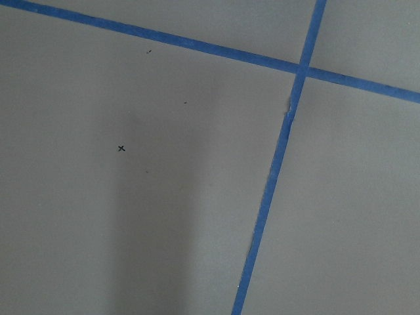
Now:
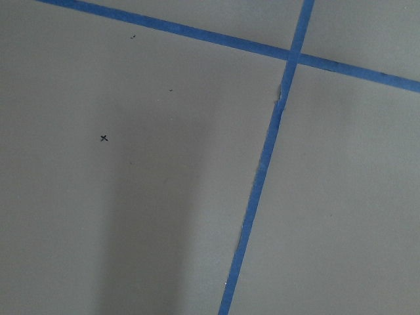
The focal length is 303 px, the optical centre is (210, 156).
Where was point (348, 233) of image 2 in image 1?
[355, 238]
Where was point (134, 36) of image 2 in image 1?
[150, 51]
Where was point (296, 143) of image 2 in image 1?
[305, 152]
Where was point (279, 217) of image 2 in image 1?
[289, 223]
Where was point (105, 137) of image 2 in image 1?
[122, 147]
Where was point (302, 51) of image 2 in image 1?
[310, 65]
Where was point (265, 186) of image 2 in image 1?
[275, 193]
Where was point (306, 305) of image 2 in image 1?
[315, 306]
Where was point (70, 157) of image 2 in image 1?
[89, 166]
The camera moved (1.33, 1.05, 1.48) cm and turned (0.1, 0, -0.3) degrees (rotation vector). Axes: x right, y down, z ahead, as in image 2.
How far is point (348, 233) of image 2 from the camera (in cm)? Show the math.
Match in image 1: (355, 238)
Lens distortion: small
Without the rotation = (355, 238) rotated by (-0.1, 0, 0.3) degrees = (355, 239)
Parallax in x = 355 - 348 = 7 px, too small to triangulate
Depth by eye ≈ 31.4 cm
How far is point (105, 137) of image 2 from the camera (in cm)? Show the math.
Match in image 1: (122, 147)
Lens distortion: small
Without the rotation = (122, 147) rotated by (-0.1, 0, 0.3) degrees = (122, 147)
Parallax in x = 122 - 105 = 17 px
Pixels from centre = 122 - 210 = -88 px
Depth = (focal length × move right - pixels from centre × move ahead) / parallax = (303 × 1.33 - (-88) × 1.48) / 17 = (402.99 - (-130.24)) / 17 = 533.23 / 17 = 31.4 cm
